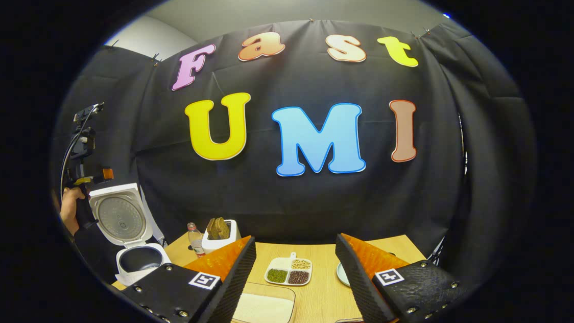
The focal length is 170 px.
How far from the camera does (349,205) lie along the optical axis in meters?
0.629

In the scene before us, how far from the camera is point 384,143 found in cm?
58.9

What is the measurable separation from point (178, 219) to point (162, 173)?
0.933 feet

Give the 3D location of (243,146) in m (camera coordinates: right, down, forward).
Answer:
(-0.177, -0.068, 0.652)

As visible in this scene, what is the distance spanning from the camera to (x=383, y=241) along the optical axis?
1.759 ft

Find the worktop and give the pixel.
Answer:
(323, 298)

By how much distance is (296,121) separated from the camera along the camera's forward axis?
2.059 feet

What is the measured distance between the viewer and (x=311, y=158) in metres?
0.632

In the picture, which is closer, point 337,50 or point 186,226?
point 337,50

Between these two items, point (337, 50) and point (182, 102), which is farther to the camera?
point (182, 102)

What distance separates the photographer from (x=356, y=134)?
602mm

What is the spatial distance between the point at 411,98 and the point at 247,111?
0.752 metres

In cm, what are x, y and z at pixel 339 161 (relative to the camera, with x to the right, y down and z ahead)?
(20.5, 0.0, 61.9)

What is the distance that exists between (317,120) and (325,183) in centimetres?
28.7

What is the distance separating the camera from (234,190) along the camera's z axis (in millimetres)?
675

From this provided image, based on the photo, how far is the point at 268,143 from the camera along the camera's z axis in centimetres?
64.6

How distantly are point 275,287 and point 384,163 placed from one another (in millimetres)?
675
